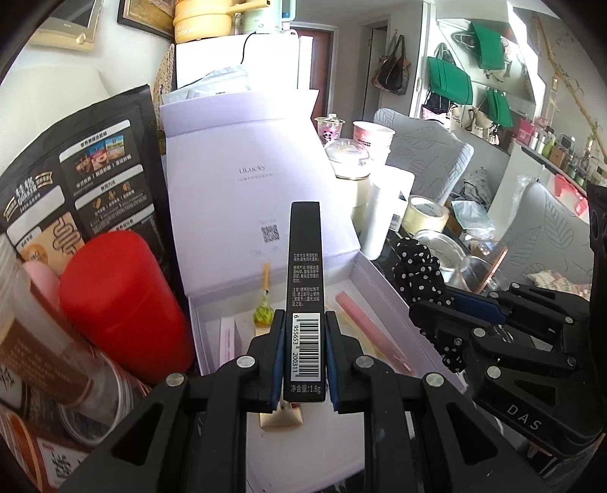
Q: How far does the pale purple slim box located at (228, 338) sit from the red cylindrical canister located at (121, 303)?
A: About 10.5 cm, straight-line.
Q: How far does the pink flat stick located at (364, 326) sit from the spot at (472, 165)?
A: About 223.9 cm, straight-line.
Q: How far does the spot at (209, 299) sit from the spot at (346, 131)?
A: About 331.9 cm, straight-line.
